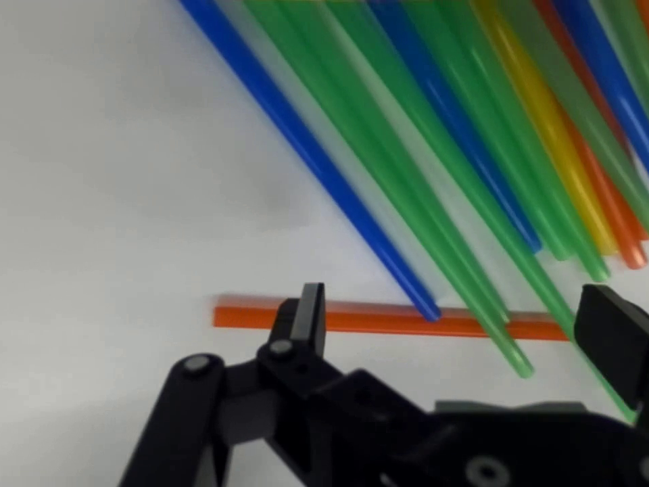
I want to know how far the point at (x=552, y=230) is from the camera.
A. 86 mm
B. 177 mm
B
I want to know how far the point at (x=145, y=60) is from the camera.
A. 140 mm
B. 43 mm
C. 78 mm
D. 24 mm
A
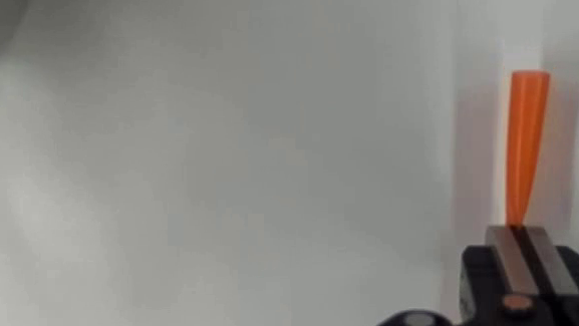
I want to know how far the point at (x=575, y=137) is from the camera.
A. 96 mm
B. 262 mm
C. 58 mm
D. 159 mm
D
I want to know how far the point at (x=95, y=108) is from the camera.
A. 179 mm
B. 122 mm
A
